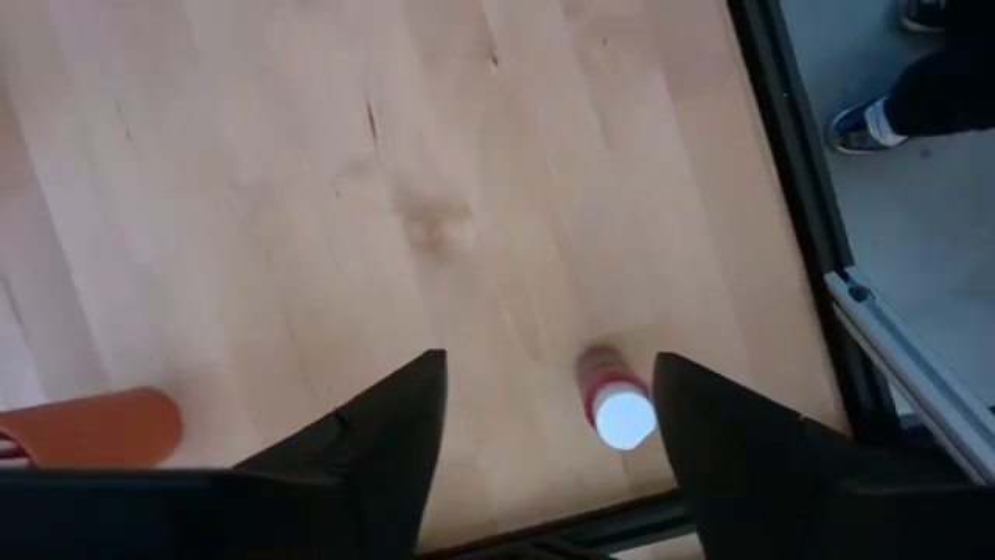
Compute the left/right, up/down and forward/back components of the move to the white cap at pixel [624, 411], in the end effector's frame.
0.044 m right, 0.075 m down, 0.097 m forward.
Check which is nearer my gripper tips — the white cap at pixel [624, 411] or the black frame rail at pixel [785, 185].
The white cap.
